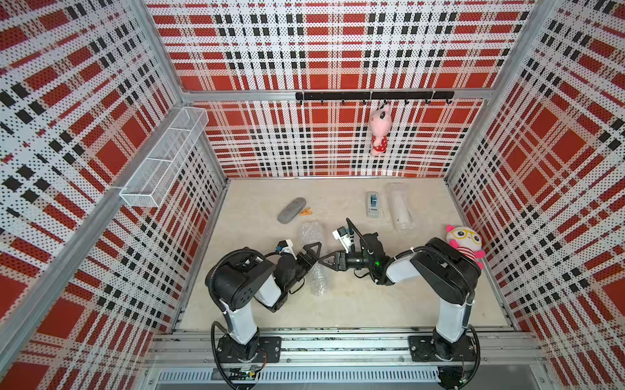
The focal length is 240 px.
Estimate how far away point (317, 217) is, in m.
1.080
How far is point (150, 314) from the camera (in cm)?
76.1
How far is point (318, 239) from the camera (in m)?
0.923
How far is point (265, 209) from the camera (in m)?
1.124
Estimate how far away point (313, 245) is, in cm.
85.8
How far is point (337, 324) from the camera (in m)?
0.799
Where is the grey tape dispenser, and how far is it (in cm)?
(373, 198), 107.1 cm
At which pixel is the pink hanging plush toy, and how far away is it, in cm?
(379, 124), 92.5 cm
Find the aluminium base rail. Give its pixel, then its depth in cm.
(188, 352), 75.8 cm
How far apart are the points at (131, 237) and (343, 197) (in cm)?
81.1
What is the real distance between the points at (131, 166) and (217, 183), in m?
0.568
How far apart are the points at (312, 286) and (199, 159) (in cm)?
75.0
